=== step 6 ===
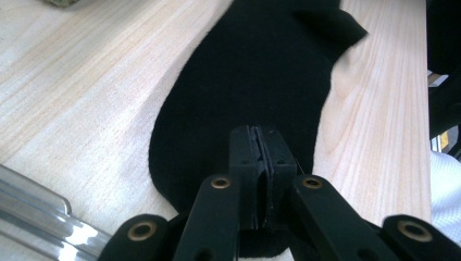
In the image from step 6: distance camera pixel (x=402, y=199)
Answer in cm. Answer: Approximately 13.2 centimetres.
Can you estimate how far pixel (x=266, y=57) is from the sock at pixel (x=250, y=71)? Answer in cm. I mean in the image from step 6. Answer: It comes to 1.7 centimetres.
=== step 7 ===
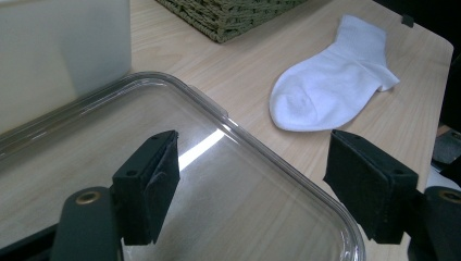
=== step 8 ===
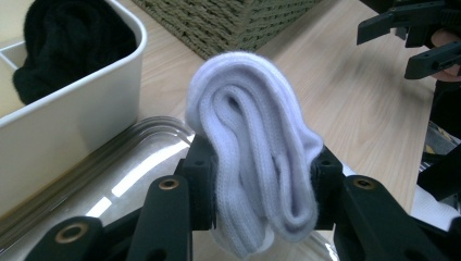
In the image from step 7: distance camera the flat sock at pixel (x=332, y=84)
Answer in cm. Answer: Depth: 25.1 centimetres.
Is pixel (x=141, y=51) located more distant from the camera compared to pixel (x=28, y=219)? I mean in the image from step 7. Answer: Yes
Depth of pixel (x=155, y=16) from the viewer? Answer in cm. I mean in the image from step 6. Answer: The camera is 13.6 centimetres from pixel (x=155, y=16).
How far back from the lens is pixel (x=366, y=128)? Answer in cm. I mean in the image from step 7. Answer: Roughly 22.3 centimetres.
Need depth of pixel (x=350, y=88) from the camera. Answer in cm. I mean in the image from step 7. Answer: I'd say 24.9 centimetres.
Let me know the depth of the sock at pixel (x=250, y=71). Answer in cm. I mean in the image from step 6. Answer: It's 13.8 centimetres away.
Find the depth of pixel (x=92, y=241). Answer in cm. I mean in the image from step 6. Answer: 8.2 centimetres or so.
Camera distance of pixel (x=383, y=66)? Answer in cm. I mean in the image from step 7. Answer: Maybe 27.0 centimetres.
